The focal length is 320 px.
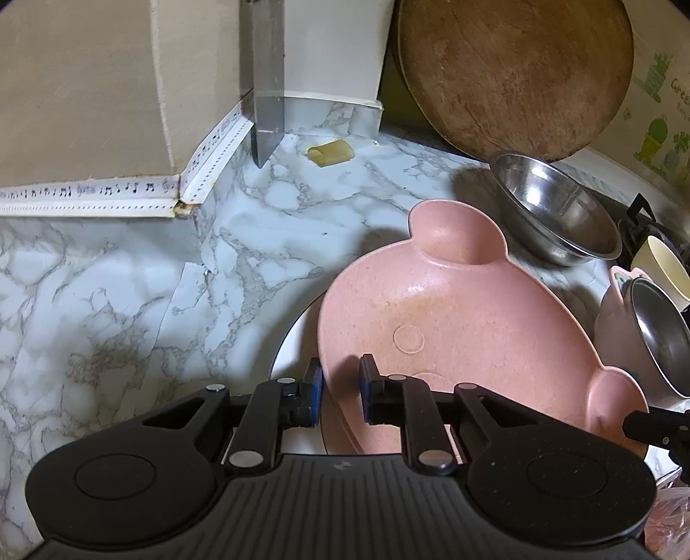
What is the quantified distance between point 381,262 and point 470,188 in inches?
9.54

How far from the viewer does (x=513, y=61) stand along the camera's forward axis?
0.282 metres

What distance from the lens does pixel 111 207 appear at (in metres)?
0.189

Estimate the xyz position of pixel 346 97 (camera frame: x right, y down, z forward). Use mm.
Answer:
(6, -237, 353)

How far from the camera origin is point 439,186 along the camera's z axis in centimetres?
35.1

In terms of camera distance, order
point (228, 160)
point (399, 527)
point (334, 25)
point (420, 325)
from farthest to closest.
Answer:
point (334, 25), point (228, 160), point (420, 325), point (399, 527)

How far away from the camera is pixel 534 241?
0.906ft

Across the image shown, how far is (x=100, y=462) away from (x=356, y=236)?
0.254 m

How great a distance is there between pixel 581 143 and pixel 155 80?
0.548 m

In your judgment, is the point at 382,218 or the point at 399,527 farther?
the point at 382,218

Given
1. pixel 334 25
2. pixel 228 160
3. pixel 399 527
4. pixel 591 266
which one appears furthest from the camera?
pixel 591 266

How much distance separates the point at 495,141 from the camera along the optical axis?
15.13 inches

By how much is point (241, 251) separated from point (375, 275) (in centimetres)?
12.1

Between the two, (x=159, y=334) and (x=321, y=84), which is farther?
(x=321, y=84)

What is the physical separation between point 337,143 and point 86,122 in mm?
271

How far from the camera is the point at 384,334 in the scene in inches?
6.81

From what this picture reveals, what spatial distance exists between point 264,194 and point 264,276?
10.4 cm

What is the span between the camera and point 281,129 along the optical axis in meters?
0.363

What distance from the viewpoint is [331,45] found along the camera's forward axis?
0.300 m

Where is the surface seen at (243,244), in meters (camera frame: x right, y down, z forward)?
(-0.080, -0.035, 0.256)

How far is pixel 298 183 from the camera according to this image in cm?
31.7

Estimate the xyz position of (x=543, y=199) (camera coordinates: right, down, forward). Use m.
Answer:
(0.264, -0.114, 0.351)

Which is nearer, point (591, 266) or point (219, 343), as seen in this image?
point (219, 343)
